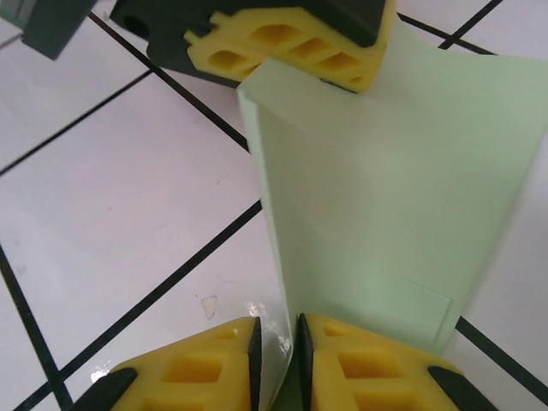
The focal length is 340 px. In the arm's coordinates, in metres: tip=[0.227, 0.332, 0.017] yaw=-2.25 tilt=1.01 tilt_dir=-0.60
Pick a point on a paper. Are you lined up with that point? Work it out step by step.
Paper: pixel (385, 171)
Going straight down, the gripper lands at: (284, 338)
Offset right in the picture ≈ 0.038 m
Offset up in the picture ≈ 0.054 m
Picture right, in the arm's axes = (cos(yaw), sin(yaw)) = (cos(-2.25), sin(-2.25)) = (-0.628, -0.778)
Picture up, in the arm's axes = (-sin(yaw), cos(yaw)) = (0.778, -0.628)
Move = offset right · picture right + offset up · picture up = 0.038 · (-0.628, -0.778) + 0.054 · (0.778, -0.628) = (0.018, -0.063) m
Goal = tip + move = (0.227, 0.332) + (0.018, -0.063) = (0.245, 0.269) m
Distance to move = √(0.018² + (-0.063)²) = 0.066 m
Lined up (within 0.02 m)? 0.066 ≥ 0.02, so no
